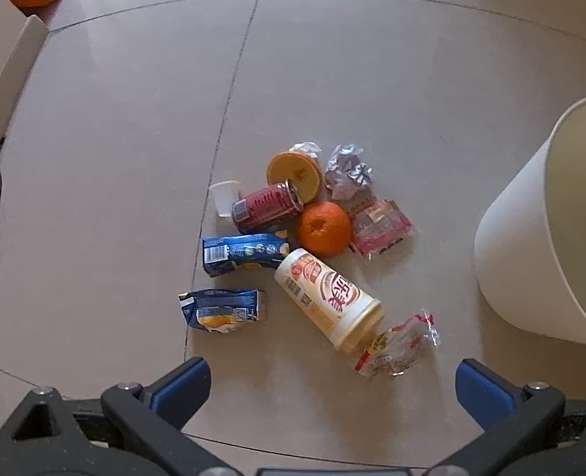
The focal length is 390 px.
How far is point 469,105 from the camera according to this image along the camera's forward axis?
545 mm

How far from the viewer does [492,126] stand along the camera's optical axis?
0.53 m

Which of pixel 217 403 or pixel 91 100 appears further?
pixel 91 100

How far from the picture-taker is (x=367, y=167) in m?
0.52

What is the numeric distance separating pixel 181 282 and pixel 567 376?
59.2 cm

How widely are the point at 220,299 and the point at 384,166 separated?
294 millimetres

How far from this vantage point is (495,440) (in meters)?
0.06

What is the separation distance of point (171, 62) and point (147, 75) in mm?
52

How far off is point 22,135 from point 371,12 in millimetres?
766

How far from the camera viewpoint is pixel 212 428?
1.640ft

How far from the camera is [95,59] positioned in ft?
2.27

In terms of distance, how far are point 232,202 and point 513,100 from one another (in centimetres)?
48.2

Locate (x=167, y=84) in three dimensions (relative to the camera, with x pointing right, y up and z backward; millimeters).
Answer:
(-233, 282, -642)

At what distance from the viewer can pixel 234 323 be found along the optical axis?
495 mm

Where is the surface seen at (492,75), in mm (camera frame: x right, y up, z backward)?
(330, 286, -555)

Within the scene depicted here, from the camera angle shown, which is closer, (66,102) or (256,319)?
(256,319)

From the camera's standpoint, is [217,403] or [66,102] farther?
[66,102]

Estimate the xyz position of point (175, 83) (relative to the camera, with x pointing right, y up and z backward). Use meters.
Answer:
(-0.216, 0.280, -0.639)

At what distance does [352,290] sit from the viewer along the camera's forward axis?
452 millimetres

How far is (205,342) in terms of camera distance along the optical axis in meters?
0.53

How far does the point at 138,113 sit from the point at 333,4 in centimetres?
40.6
